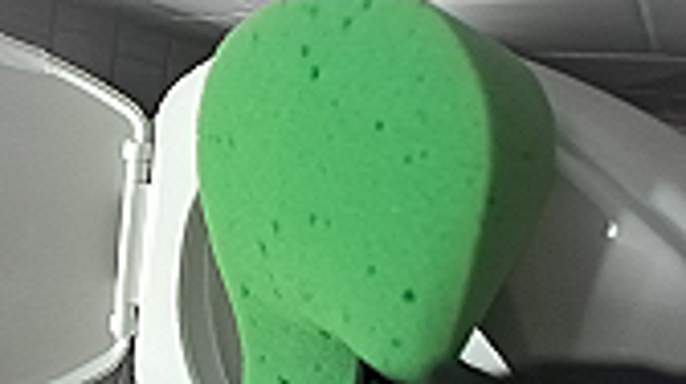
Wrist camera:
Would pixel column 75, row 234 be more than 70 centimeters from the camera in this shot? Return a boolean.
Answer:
false
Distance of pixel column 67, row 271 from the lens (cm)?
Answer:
Maybe 35.1 centimeters.
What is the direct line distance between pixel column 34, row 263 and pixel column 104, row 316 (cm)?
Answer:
Roughly 8.4 centimeters.
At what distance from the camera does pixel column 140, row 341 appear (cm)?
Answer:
Roughly 37.0 centimeters.
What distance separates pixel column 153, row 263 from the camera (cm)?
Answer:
Approximately 35.5 centimeters.
